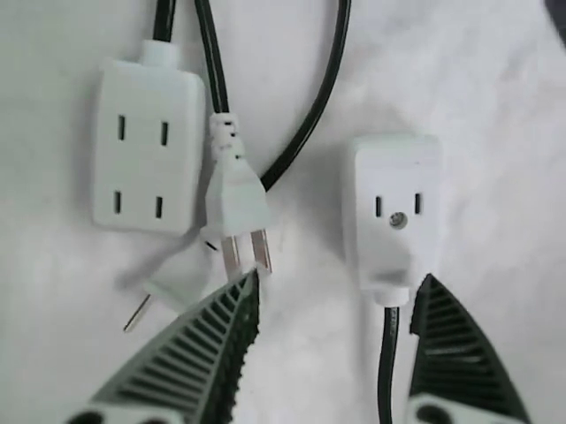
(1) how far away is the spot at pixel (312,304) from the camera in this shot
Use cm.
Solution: 15.2 cm or so.
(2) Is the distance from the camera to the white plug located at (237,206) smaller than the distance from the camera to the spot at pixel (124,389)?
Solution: No
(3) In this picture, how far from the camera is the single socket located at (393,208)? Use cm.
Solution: 12.6 cm.
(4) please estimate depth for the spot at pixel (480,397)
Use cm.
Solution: Estimated at 7.9 cm.
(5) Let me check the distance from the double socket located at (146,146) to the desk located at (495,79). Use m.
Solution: That's roughly 0.118 m.
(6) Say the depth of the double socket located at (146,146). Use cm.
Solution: I'd say 12.0 cm.
